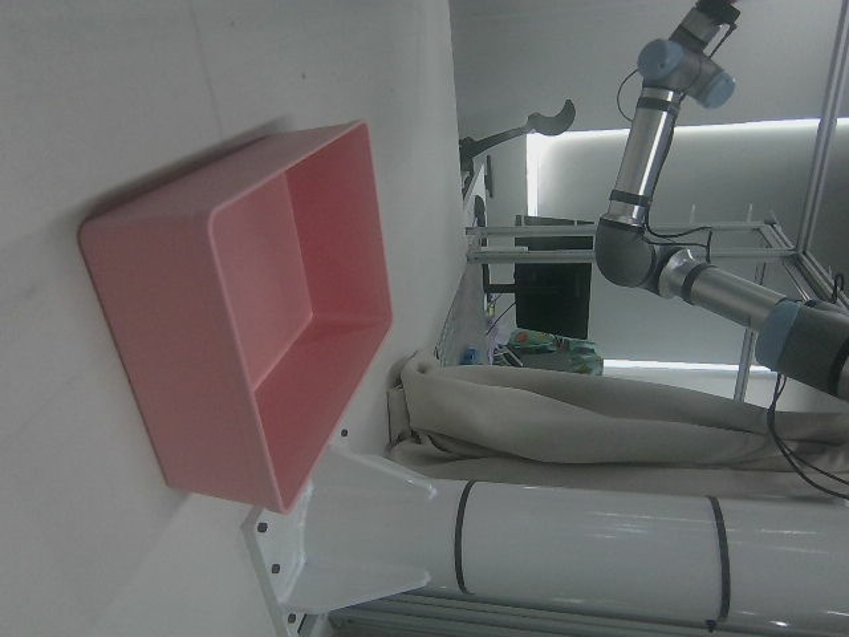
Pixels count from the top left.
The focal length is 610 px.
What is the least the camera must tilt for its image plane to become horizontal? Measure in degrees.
77°
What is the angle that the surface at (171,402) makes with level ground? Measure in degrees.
85°
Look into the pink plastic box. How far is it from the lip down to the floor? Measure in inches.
3.9 inches
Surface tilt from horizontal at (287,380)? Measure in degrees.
90°
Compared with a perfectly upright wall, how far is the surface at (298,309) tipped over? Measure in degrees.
89°
